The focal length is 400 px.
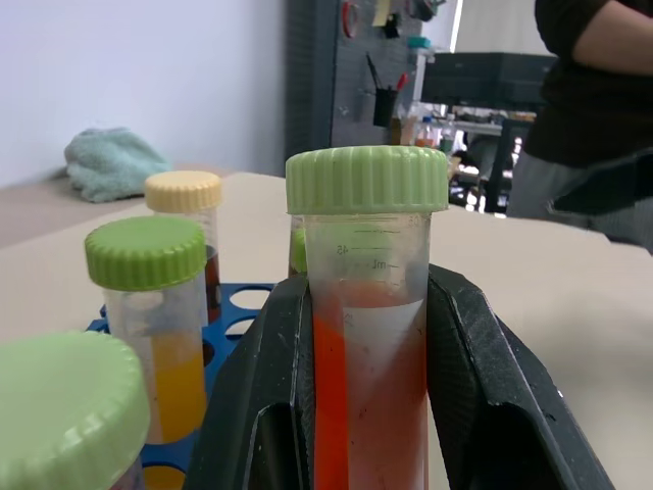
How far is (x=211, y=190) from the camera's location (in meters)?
0.181

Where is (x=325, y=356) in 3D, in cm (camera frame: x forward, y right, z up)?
(8.1, 0.0, -2.2)

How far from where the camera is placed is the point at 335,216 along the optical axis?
0.075 m

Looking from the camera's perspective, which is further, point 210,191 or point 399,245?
point 210,191

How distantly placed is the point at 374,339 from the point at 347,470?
0.030m

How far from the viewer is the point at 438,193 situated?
7.6cm

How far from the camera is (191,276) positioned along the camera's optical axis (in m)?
0.121

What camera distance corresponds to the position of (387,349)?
3.07 inches

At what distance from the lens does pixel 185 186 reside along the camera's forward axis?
173 millimetres

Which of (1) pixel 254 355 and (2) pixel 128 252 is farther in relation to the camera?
(2) pixel 128 252

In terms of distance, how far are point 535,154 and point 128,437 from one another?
3.215ft

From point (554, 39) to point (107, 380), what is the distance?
0.934 meters

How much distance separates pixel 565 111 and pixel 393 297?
94.2cm

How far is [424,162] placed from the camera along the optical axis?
0.073 metres

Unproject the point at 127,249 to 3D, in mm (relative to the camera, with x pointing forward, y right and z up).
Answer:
(110, -55, 0)

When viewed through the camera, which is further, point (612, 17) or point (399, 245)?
point (612, 17)

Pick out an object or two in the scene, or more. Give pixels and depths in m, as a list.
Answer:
- red tube [369, 353]: 0.078 m

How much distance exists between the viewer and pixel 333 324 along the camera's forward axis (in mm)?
80
